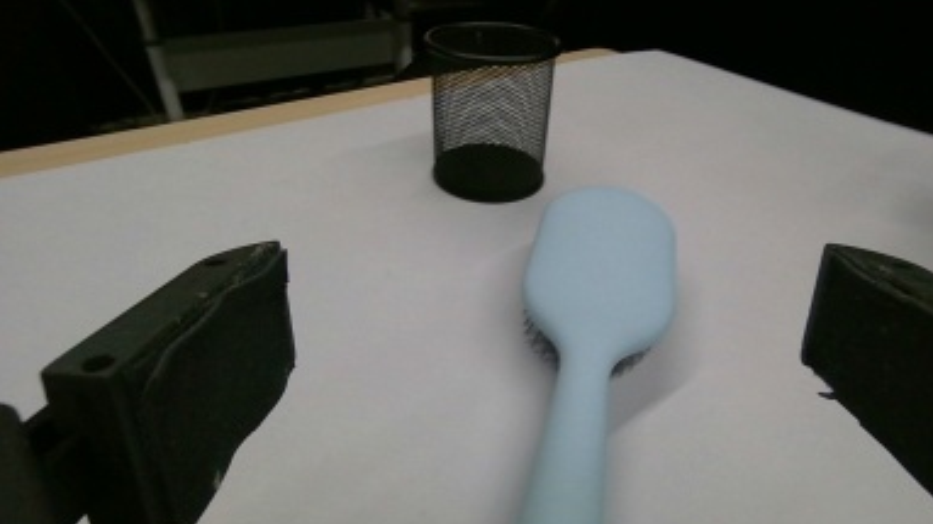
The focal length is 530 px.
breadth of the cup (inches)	3.0
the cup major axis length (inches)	5.0
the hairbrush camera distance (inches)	9.2
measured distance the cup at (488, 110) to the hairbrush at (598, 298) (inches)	6.0
